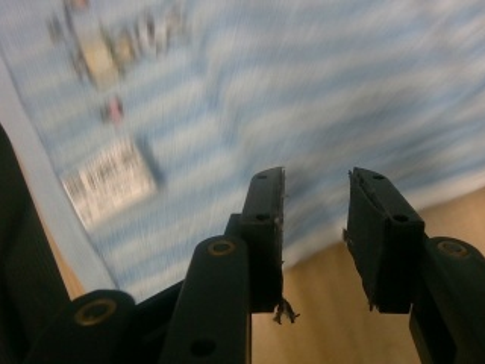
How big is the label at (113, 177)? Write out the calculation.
Physical span ~ 4.2 cm
Opposite edges: (72, 202), (149, 157)
Span in pixels = sqrt((149 - 72)**2 + (202 - 157)**2) = 89 px
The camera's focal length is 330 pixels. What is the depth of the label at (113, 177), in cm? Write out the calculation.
Distance from the camera = focal length * physical span / span in pixels = 330 * 4.2 / 89 = 15.6 cm
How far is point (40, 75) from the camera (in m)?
0.16
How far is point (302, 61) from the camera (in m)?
0.16
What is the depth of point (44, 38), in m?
0.16
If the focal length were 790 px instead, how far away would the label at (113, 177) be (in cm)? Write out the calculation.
Distance from the camera = focal length * physical span / span in pixels = 790 * 4.2 / 89 = 37.3 cm
